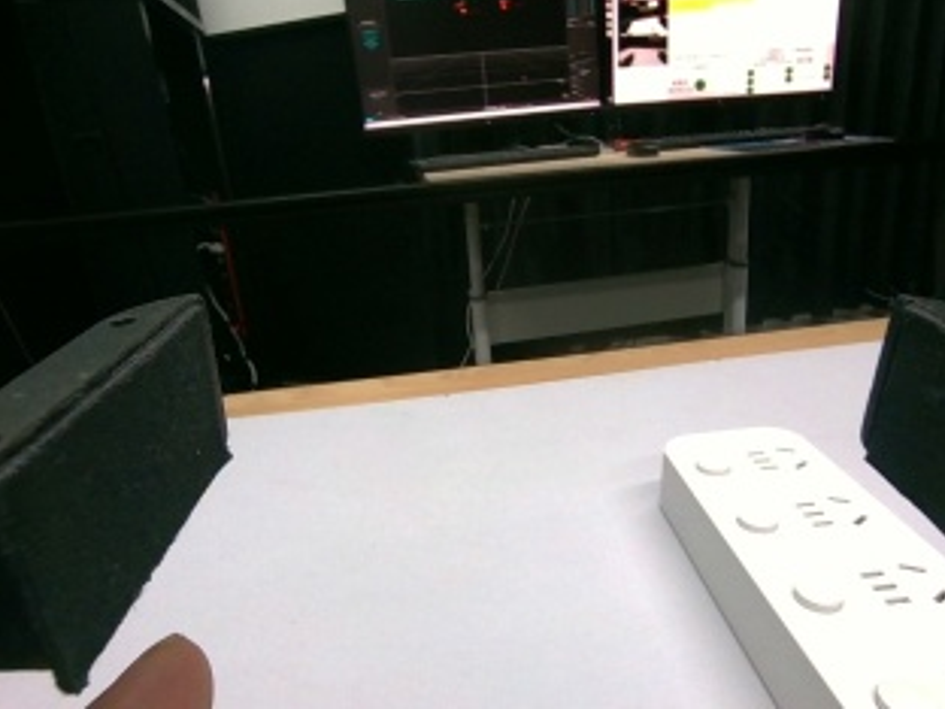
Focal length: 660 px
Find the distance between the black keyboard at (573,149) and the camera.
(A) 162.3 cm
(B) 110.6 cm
(A)
